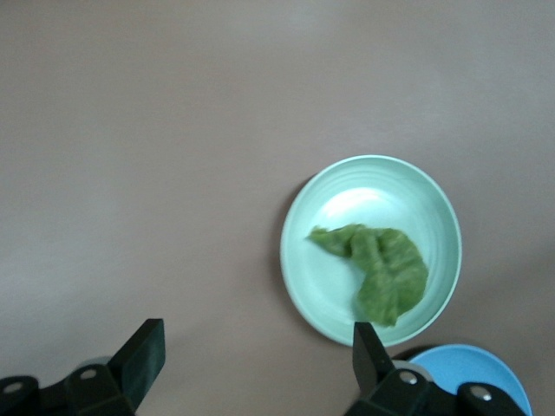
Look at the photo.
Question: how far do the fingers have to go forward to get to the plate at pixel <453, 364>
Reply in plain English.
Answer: It's 19.5 centimeters.

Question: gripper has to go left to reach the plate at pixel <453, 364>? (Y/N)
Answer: N

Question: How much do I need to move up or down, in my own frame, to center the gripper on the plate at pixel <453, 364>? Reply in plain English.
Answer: Just 12.4 centimeters down.

